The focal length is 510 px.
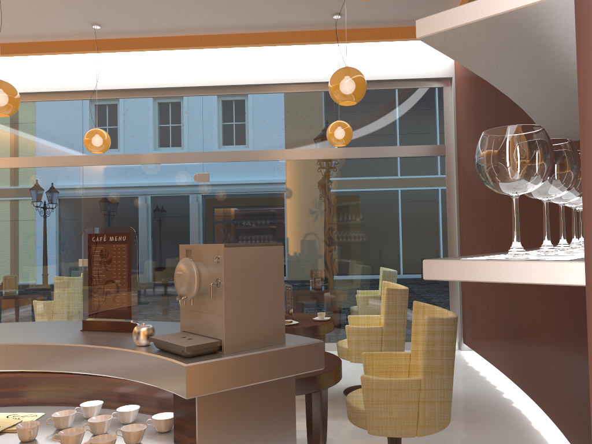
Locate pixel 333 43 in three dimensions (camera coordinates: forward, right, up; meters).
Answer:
(6.30, 0.47, 2.20)

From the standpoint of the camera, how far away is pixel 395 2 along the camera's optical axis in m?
5.57

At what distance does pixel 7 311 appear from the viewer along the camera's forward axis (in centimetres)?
689

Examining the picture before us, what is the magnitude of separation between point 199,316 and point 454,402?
3.52m

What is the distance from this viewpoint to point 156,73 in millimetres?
6803

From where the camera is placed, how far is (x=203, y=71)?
6.77m

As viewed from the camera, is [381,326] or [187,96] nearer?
[381,326]

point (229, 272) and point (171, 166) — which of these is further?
point (171, 166)

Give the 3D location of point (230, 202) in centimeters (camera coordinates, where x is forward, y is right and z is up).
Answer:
(678, -86, 26)

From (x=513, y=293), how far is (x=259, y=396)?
3.62 metres

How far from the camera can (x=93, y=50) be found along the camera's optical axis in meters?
6.40

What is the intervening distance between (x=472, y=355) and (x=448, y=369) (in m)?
3.62

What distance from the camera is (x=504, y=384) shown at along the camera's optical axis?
5.00 metres

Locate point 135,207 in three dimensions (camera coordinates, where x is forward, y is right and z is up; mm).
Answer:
(6846, -2142, 197)

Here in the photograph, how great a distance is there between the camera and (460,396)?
15.2 feet

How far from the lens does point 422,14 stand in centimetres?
589

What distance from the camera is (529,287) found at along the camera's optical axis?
420 centimetres

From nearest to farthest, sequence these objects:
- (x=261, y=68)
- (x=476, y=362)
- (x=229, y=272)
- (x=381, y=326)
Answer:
(x=229, y=272) → (x=381, y=326) → (x=476, y=362) → (x=261, y=68)

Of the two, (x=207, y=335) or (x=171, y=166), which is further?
(x=171, y=166)

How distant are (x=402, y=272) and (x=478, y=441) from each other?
315cm

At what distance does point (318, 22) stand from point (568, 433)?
4.85 metres

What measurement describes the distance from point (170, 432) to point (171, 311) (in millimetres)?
5243

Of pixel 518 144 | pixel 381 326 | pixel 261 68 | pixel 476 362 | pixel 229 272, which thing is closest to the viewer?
pixel 518 144
